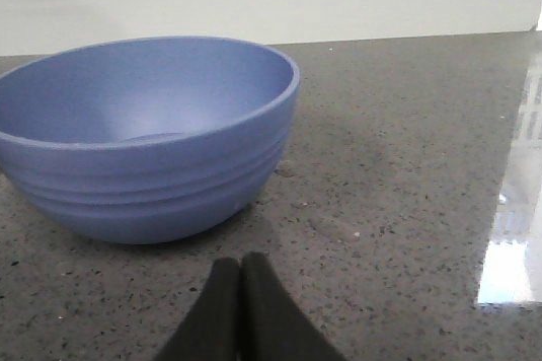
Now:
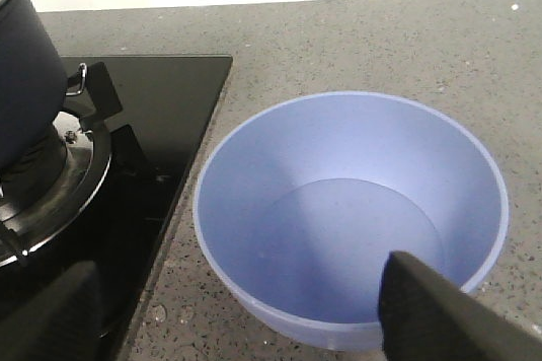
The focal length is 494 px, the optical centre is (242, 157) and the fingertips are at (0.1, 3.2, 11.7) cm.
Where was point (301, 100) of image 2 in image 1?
[115, 43]
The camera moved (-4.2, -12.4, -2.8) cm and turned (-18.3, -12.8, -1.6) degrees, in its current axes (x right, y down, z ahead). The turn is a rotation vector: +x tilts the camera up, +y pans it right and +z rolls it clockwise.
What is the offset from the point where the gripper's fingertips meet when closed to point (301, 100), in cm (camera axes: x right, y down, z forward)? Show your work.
Match in image 1: (115, 43)
Lens distortion: small
Corrected for the turn = (115, 43) rotated by (18.3, 12.8, 1.6) degrees = (225, -139)
Parallax in y = -139 - 100 = -239 px
Pixels from centre = -139 - 157 = -296 px
Depth = (focal length * move down - pixels from centre * move ahead) / parallax = (494 * (-12.4) - (-296) * (-2.8)) / (-239) = (-6125.6 - 828.8) / (-239) = -6954.4 / (-239) = 29.1 cm
Right of the camera = (x - centre x) * depth / focal length = (301 - 242) * 29.1 / 494 = 3.5 cm
Down from the camera = (y - centre y) * depth / focal length = (100 - 157) * 29.1 / 494 = -3.4 cm
From the fingertips = (right, down, depth) - fingertips = (3.5, -3.4, 29.1) - (0.1, 3.2, 11.7) = (3.4, -6.6, 17.4) cm
Would the fingertips close on that exact spot? no
